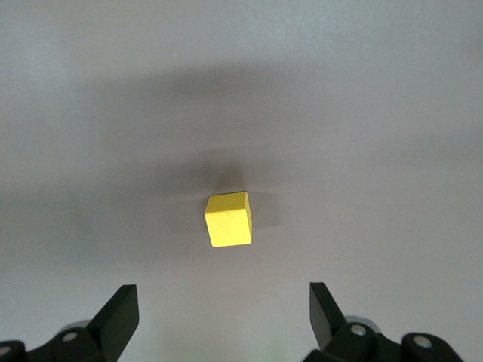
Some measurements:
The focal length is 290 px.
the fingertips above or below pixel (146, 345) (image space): above
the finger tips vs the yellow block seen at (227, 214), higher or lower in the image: lower
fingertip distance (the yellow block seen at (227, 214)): 177 mm
